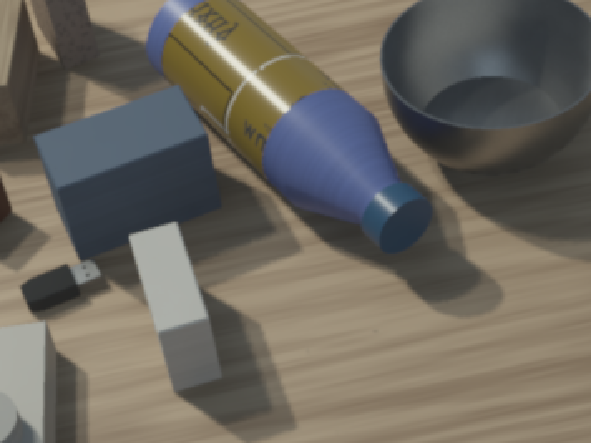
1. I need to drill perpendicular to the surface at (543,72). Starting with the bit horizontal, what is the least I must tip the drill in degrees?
36
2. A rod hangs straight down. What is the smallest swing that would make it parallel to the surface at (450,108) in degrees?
90
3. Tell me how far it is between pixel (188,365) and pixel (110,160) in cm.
10.5
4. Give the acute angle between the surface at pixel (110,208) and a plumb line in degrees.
0
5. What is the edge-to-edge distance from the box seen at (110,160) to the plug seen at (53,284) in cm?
0.6
